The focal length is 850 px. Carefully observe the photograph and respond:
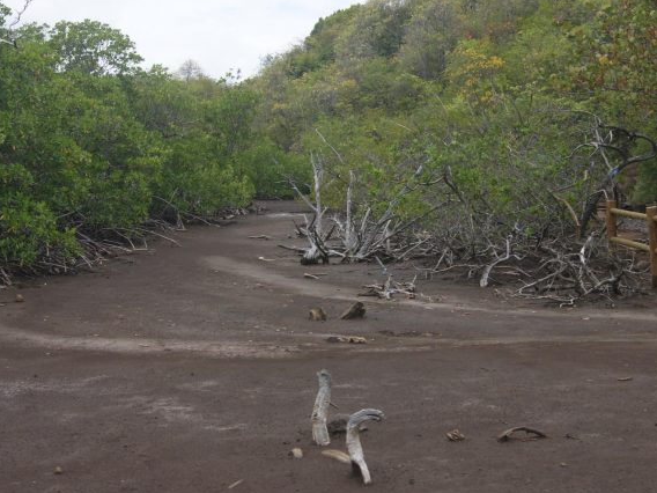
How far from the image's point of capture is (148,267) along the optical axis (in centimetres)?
1646

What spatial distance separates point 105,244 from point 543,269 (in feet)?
31.9

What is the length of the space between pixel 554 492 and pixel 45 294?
389 inches

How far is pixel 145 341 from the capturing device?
9.34 meters

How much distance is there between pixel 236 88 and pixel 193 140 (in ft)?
16.2

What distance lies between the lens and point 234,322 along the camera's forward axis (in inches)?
419

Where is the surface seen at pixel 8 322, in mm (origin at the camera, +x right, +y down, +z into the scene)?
(-4046, 960, 10497)

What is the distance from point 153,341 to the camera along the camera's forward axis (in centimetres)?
935

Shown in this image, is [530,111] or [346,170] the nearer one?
[530,111]

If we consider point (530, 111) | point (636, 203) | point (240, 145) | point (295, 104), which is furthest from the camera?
point (295, 104)

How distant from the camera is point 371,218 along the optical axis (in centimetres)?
1876

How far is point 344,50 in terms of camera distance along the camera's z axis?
175 ft

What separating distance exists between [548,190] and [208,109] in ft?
59.2

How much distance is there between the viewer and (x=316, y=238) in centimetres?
1688

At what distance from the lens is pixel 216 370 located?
302 inches

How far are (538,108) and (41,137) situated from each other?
30.1 feet

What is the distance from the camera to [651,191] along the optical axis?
62.3 feet

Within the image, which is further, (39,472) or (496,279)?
(496,279)

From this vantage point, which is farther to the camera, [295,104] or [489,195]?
[295,104]

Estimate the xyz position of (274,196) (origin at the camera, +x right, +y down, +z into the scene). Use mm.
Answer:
(-2624, -2445, 40858)

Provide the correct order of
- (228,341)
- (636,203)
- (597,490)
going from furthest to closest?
(636,203), (228,341), (597,490)

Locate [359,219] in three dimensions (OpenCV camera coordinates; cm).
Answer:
(67, -61, 1888)

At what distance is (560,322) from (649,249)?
2.47 m
